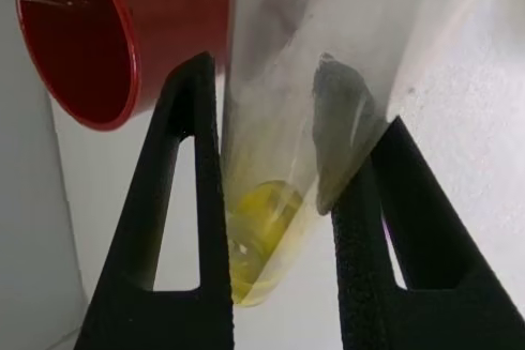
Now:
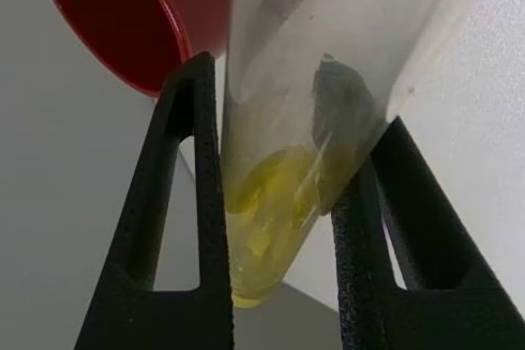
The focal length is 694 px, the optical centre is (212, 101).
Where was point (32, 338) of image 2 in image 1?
out of view
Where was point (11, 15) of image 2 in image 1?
out of view
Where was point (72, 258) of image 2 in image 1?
out of view
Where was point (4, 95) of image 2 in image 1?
out of view
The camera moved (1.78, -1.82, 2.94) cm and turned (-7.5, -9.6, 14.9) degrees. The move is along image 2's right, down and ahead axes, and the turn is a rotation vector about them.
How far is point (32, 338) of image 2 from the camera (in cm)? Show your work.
Same point in image 1: out of view, so can't triangulate
Depth ~ 48.8 cm
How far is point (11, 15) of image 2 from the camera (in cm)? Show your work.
Same point in image 1: out of view, so can't triangulate
Depth ~ 42.4 cm
